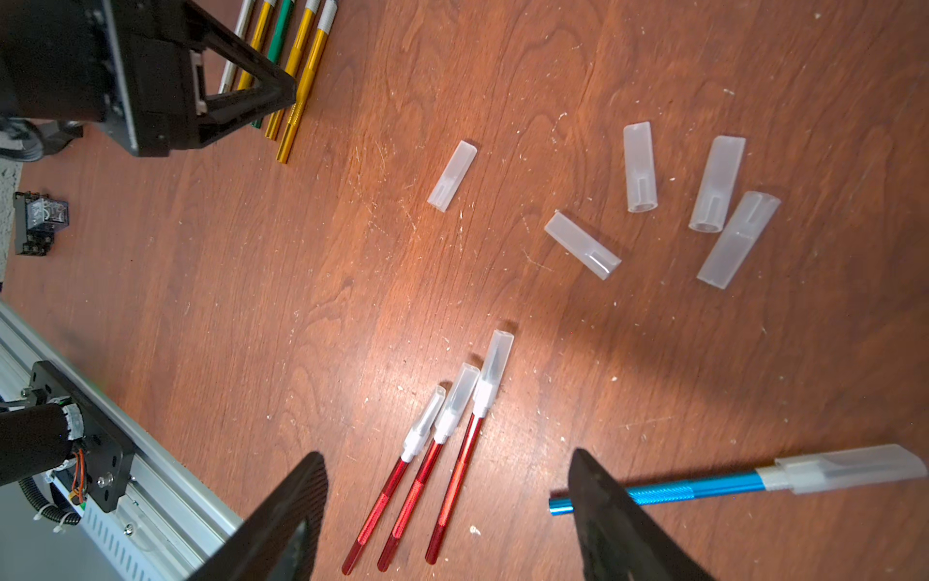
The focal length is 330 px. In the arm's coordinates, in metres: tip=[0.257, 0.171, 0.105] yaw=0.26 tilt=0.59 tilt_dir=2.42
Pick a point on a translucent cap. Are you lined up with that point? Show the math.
Translucent cap: at (501, 342)
Spot straight below the gripper: (511, 383)
Error right in the picture ~ -0.004 m
Error up in the picture ~ 0.024 m
Picture right, in the arm's axes = (cos(yaw), sin(yaw)) = (cos(0.26), sin(0.26)) = (0.966, 0.257)
Picture up, in the arm's axes = (-sin(yaw), cos(yaw)) = (-0.257, 0.966)
Move = error right * picture right + error up * picture up = -0.004 * (0.966, 0.257) + 0.024 * (-0.257, 0.966) = (-0.010, 0.022) m
Goal = tip + move = (0.257, 0.171) + (-0.010, 0.022) = (0.247, 0.193) m
Length of the move = sqrt((-0.010)**2 + 0.022**2) = 0.024 m
Lined up (within 0.02 m)? 0.024 >= 0.02, so no
